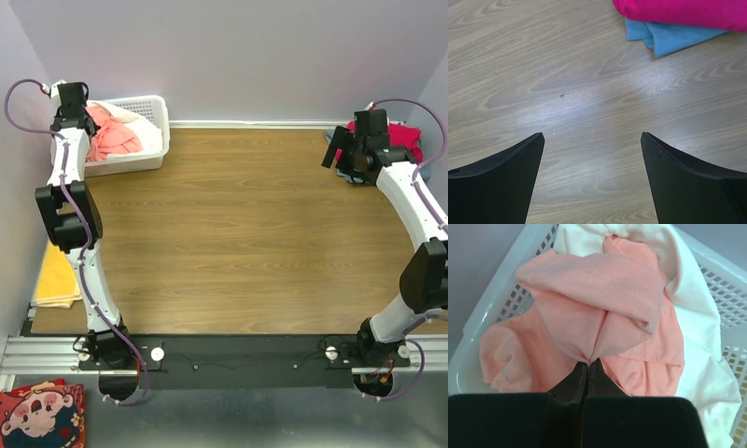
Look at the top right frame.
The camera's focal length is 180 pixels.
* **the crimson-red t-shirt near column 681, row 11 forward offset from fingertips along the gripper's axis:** 0.15m
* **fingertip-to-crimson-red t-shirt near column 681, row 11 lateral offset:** right by 0.11m
